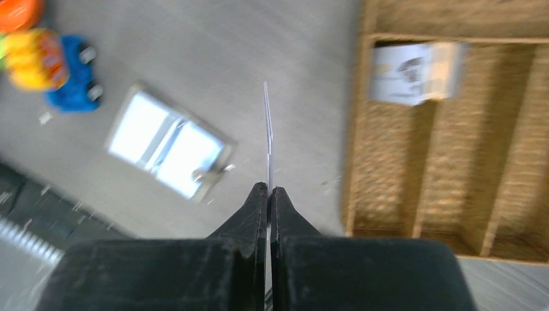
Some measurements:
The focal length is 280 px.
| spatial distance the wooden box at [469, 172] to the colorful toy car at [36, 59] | 54.5 centimetres |
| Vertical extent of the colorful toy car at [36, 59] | 7.6 centimetres |
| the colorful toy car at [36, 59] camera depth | 30.9 centimetres |
